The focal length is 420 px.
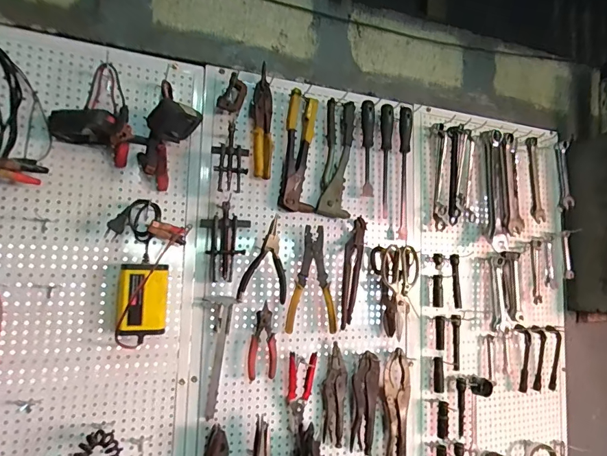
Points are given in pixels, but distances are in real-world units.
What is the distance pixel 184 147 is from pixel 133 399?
49.0cm

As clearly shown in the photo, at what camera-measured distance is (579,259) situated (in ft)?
3.907

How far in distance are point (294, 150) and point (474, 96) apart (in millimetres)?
585

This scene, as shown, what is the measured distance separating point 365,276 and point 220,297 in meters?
0.331

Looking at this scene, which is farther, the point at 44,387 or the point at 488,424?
the point at 488,424

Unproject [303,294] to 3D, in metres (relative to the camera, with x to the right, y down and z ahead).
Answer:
(0.001, 0.144, 0.913)

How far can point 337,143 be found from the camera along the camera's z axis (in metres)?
0.949

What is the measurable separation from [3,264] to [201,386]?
413 mm

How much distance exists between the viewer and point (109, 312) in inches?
31.87

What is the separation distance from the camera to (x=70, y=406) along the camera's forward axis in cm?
76.7

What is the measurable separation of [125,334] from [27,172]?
322 mm

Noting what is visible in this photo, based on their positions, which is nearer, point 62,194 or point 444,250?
point 62,194

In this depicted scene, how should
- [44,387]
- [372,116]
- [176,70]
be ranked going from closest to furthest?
1. [44,387]
2. [176,70]
3. [372,116]

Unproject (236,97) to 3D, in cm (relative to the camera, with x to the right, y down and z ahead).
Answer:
(-13.7, -26.8, 87.2)

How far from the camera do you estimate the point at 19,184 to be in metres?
0.749

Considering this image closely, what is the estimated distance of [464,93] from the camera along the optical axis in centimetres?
113.2

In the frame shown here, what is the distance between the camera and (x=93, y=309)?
0.796 m

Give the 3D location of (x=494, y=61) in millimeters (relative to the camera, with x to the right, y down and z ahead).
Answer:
(549, -477, 1177)

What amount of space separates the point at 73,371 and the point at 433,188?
866 millimetres

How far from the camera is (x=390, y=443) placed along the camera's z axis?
36.63 inches

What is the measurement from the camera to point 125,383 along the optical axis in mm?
797

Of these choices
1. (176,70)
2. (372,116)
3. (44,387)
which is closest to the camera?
(44,387)

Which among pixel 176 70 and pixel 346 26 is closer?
pixel 176 70
